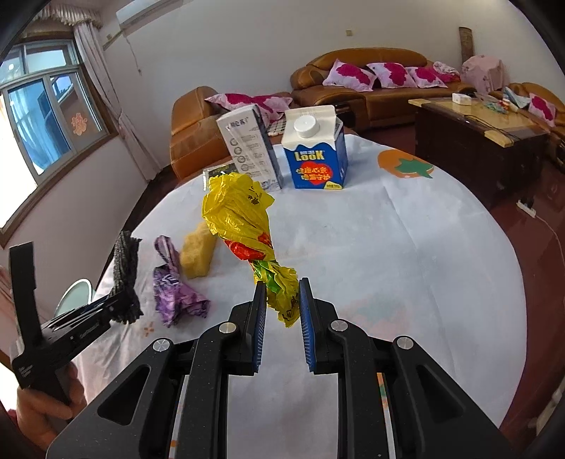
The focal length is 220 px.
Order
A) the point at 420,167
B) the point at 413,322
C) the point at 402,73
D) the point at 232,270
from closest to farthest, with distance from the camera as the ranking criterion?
the point at 413,322 < the point at 232,270 < the point at 420,167 < the point at 402,73

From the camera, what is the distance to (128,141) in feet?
6.177

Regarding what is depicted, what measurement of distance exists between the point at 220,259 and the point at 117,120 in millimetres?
2594

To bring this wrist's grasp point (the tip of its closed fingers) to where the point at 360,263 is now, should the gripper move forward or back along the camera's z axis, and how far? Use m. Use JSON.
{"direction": "forward", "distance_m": 0.064}

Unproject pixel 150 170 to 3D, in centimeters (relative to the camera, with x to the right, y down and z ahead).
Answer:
(-153.8, -73.6, 219.2)

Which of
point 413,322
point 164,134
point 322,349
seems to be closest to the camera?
point 322,349

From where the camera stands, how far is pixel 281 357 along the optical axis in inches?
5.94

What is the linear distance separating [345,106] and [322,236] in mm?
1779

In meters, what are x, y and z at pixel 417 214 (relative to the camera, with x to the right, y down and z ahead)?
(0.155, -0.020, 0.208)

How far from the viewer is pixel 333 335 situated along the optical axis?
0.073 meters

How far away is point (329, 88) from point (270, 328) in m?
2.118

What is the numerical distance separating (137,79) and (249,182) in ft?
9.325

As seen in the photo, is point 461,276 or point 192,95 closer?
point 461,276

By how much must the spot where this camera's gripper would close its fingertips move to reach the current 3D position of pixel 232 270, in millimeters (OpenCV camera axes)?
(-53, 6, 105)

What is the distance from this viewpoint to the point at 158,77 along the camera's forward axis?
1.739 m

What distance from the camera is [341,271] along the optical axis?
19.4 centimetres

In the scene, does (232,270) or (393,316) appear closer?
(393,316)

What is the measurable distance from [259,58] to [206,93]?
3.797ft

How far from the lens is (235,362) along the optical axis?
2.53 inches

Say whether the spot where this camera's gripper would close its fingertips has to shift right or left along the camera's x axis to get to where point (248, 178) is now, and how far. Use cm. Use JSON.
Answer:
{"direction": "left", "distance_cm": 2.1}

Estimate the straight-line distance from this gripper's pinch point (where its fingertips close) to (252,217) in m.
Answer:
0.048

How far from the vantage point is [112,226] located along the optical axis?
1509 millimetres

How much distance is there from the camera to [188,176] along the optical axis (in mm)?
1130

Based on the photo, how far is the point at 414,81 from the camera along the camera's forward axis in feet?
5.327

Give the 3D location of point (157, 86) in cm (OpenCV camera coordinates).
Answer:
(-140.9, -167.8, 180.7)

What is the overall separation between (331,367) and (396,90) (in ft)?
7.635

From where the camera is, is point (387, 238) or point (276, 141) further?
point (276, 141)
